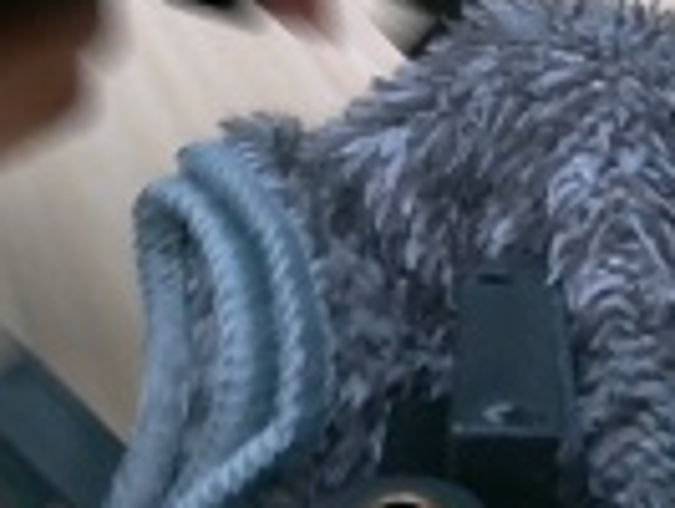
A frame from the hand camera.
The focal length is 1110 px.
The point at [276, 500] has a depth from the camera of 9.1cm.
In this image, the depth of the point at [393, 175] is roughly 9.7cm.
The image puts the point at [398, 449] at a depth of 8.1cm.
